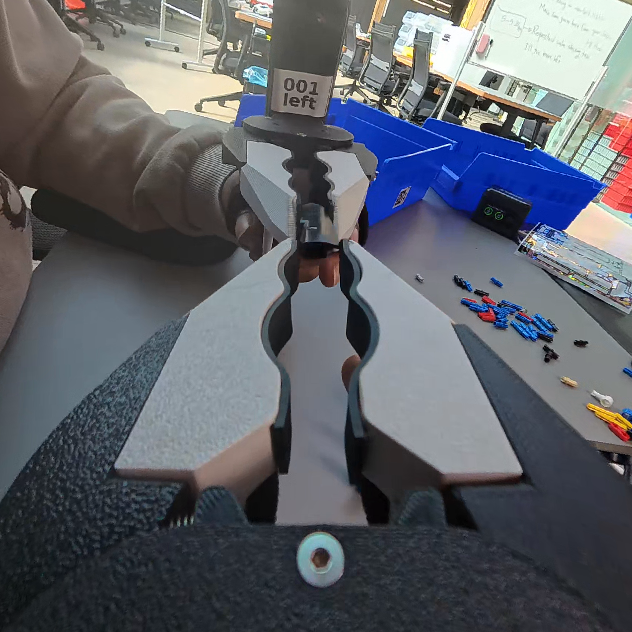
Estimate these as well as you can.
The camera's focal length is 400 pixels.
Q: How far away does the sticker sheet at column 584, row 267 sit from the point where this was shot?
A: Roughly 55.4 centimetres from the viewpoint.
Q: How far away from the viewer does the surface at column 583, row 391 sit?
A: Roughly 36.1 centimetres from the viewpoint.
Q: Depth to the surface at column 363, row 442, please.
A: That's 7.8 centimetres.
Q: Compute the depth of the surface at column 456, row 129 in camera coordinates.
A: It's roughly 77.3 centimetres from the lens.
